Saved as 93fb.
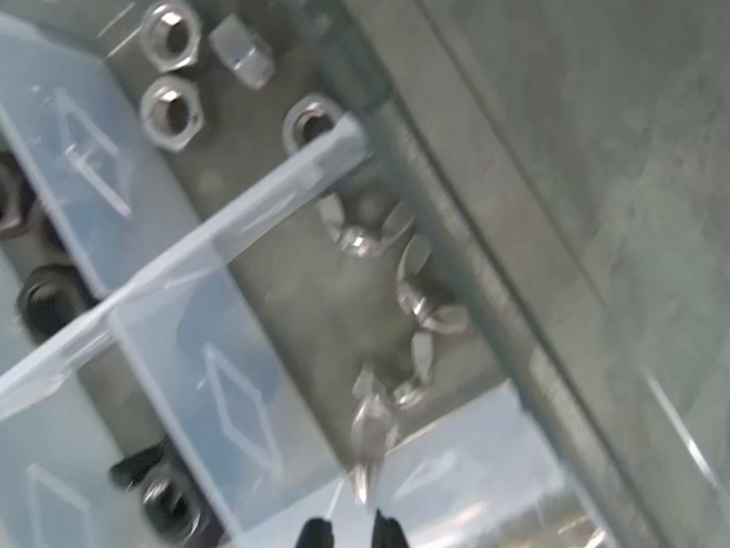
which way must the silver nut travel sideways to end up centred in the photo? Right.
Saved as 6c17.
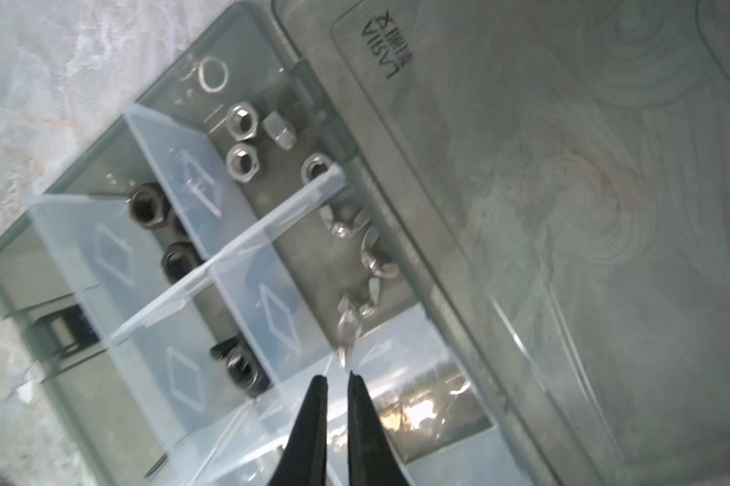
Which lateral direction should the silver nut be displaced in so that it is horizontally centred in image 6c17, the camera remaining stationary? Right.
